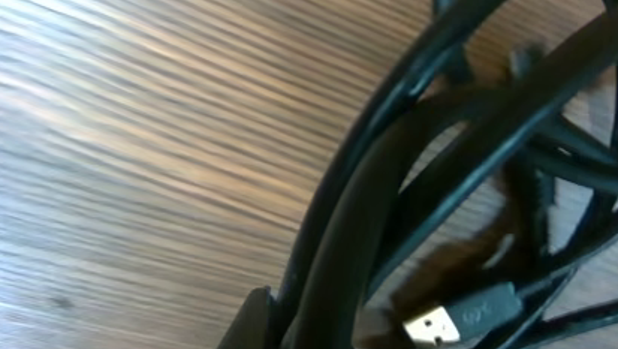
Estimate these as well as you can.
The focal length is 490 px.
the spot at pixel 237,155 camera range - 4.8in
the spot at pixel 397,319 camera depth - 5.6in
greater camera distance (the spot at pixel 75,183, the spot at pixel 487,231) - the spot at pixel 487,231
the spot at pixel 282,189 range from camera - 5.0in
distance from camera to the spot at pixel 241,54 - 4.6in
the spot at pixel 75,183 / the spot at pixel 397,319 distance - 3.7in
